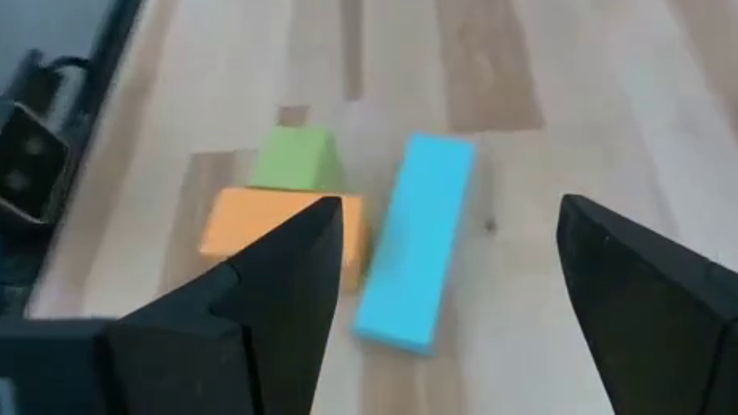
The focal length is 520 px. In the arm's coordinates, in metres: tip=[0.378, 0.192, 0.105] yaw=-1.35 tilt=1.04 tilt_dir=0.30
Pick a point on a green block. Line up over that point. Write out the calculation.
Green block: at (296, 162)
Spot straight below the gripper: (469, 364)
Error right in the picture: about -0.066 m
Error up in the picture: about 0.073 m
Picture right, in the arm's axes = (cos(yaw), sin(yaw)) = (cos(-1.35), sin(-1.35)) = (0.219, -0.976)
Picture up, in the arm's axes = (-sin(yaw), cos(yaw)) = (0.976, 0.219)
Move = error right * picture right + error up * picture up = -0.066 * (0.219, -0.976) + 0.073 * (0.976, 0.219) = (0.057, 0.080) m
Goal = tip + move = (0.378, 0.192) + (0.057, 0.080) = (0.435, 0.272) m
Length of the move = sqrt(0.057^2 + 0.080^2) = 0.098 m
Lined up to begin with (within 0.02 m)? 0.098 >= 0.02, so no
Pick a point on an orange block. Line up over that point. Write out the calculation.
Orange block: at (254, 209)
Spot straight below the gripper: (469, 364)
Error right in the picture: about -0.080 m
Error up in the picture: about 0.052 m
Picture right, in the arm's axes = (cos(yaw), sin(yaw)) = (cos(-1.35), sin(-1.35)) = (0.219, -0.976)
Picture up, in the arm's axes = (-sin(yaw), cos(yaw)) = (0.976, 0.219)
Move = error right * picture right + error up * picture up = -0.080 * (0.219, -0.976) + 0.052 * (0.976, 0.219) = (0.033, 0.089) m
Goal = tip + move = (0.378, 0.192) + (0.033, 0.089) = (0.411, 0.281) m
Length of the move = sqrt(0.033^2 + 0.089^2) = 0.095 m
Lined up to begin with (within 0.02 m)? 0.095 >= 0.02, so no
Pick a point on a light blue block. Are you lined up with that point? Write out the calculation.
Light blue block: at (400, 305)
Spot straight below the gripper: (469, 364)
Error right in the picture: about -0.024 m
Error up in the picture: about 0.018 m
Picture right, in the arm's axes = (cos(yaw), sin(yaw)) = (cos(-1.35), sin(-1.35)) = (0.219, -0.976)
Picture up, in the arm's axes = (-sin(yaw), cos(yaw)) = (0.976, 0.219)
Move = error right * picture right + error up * picture up = -0.024 * (0.219, -0.976) + 0.018 * (0.976, 0.219) = (0.012, 0.027) m
Goal = tip + move = (0.378, 0.192) + (0.012, 0.027) = (0.390, 0.219) m
Length of the move = sqrt(0.012^2 + 0.027^2) = 0.030 m
Lined up (within 0.02 m)? 0.030 >= 0.02, so no
